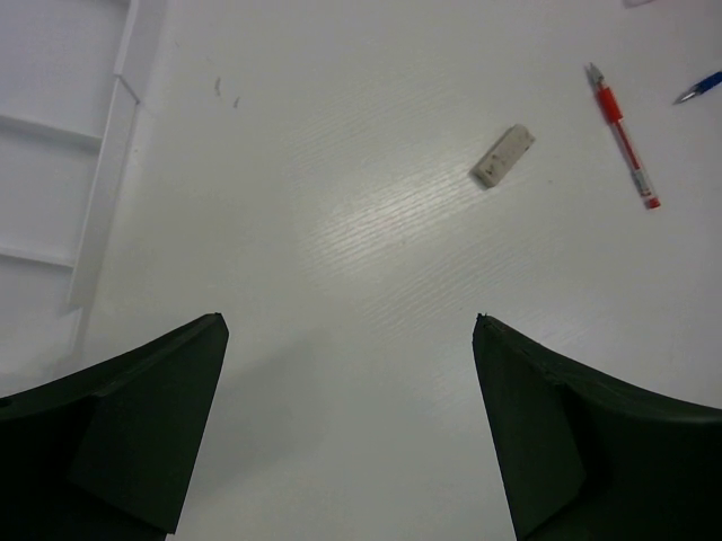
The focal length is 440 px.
<question>Using clock directions with 12 straight ahead, is the beige eraser nearer 3 o'clock or 9 o'clock for someone in front of the camera facing it?
Options: 3 o'clock | 9 o'clock</question>
<answer>9 o'clock</answer>
<question>If a pan meant to centre the beige eraser went the wrong way, which edge of the view would the beige eraser drift toward, left or right?
Options: left | right</question>
<answer>right</answer>
